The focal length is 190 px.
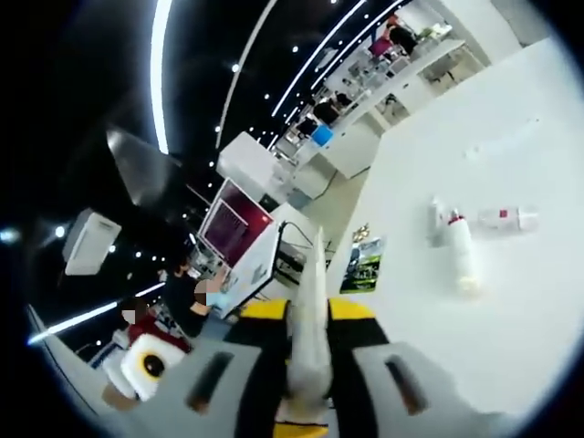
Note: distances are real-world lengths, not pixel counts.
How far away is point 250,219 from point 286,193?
152.97 inches

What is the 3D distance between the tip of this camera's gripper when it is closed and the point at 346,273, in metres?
0.400

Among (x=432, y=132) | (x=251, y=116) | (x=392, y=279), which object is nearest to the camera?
(x=392, y=279)

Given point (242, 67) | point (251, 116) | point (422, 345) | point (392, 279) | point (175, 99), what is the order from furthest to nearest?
point (251, 116)
point (242, 67)
point (175, 99)
point (392, 279)
point (422, 345)

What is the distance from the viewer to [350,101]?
15.013 ft

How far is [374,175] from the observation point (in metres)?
0.754

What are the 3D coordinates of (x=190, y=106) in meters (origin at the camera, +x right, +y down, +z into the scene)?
(-1.846, -1.730, 2.292)

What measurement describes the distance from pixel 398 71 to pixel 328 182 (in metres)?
2.803

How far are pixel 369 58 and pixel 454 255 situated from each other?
18.526 feet

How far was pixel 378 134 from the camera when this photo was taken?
271.3cm

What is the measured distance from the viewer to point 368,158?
2763mm

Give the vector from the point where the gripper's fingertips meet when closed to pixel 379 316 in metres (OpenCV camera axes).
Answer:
(0.133, 0.144, 0.188)

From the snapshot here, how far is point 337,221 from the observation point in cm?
261.5

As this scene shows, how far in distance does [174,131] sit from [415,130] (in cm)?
333.7

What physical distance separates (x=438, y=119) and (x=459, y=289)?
0.670m

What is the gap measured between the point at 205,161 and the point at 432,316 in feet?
16.388

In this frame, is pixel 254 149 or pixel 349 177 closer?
pixel 349 177

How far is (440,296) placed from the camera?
9.30 inches

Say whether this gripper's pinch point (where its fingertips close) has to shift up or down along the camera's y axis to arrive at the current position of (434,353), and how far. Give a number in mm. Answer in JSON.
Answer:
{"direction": "down", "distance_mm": 148}

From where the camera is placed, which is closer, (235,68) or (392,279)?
(392,279)

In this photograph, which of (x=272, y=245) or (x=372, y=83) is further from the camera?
(x=372, y=83)

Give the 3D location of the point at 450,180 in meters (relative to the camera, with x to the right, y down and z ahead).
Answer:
(0.356, -0.083, 0.366)

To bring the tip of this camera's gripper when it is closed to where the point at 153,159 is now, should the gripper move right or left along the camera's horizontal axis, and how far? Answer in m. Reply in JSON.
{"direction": "left", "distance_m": 0.436}

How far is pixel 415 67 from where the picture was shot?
1509 millimetres

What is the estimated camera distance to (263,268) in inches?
19.79

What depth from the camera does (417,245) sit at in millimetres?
354

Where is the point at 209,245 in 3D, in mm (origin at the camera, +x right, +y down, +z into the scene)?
(-423, 136, 761)
